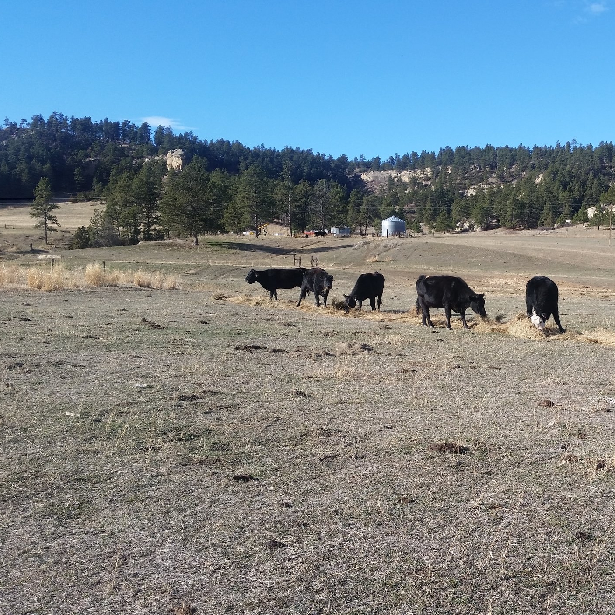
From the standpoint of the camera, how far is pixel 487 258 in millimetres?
59000

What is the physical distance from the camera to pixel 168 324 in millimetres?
17344

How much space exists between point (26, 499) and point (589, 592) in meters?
4.54

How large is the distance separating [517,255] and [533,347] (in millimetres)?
47939

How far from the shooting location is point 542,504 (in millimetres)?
5430

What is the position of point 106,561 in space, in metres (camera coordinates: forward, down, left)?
(4.44, 1.83, 1.44)

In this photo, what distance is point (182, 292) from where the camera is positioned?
30.0 metres

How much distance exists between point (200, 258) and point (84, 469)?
2462 inches

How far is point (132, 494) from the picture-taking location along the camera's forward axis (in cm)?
558

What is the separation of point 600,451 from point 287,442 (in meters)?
3.45

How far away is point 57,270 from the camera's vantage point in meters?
29.6

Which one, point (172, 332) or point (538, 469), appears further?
point (172, 332)

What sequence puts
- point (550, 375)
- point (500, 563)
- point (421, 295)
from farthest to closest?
point (421, 295)
point (550, 375)
point (500, 563)

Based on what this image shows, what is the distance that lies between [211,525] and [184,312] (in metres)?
15.7

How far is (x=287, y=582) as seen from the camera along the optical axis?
4.21 metres

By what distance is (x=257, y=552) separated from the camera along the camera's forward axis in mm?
4594

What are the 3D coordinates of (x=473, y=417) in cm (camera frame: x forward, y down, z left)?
(811, 145, -217)

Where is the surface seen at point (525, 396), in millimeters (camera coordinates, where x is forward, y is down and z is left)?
(9414, 1348, -3320)

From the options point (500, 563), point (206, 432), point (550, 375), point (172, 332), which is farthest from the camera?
point (172, 332)

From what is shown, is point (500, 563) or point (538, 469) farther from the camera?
point (538, 469)

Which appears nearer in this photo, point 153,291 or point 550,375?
point 550,375

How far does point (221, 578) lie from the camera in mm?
4246

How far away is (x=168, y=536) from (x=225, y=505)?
675 millimetres
